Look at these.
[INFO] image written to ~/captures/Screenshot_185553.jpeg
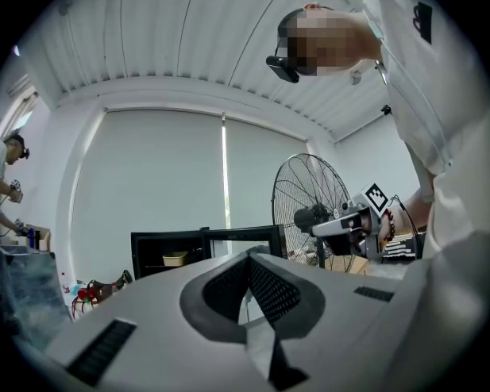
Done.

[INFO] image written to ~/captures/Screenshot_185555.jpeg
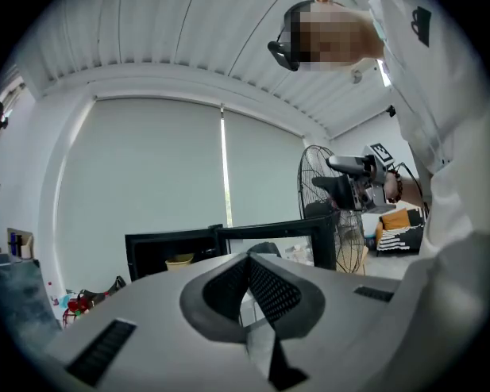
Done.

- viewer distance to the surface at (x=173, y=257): 51.8 centimeters
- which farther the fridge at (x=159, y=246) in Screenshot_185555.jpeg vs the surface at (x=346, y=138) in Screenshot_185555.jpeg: the surface at (x=346, y=138) in Screenshot_185555.jpeg
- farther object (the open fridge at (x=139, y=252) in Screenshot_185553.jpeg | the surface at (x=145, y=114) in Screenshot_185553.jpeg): the surface at (x=145, y=114) in Screenshot_185553.jpeg
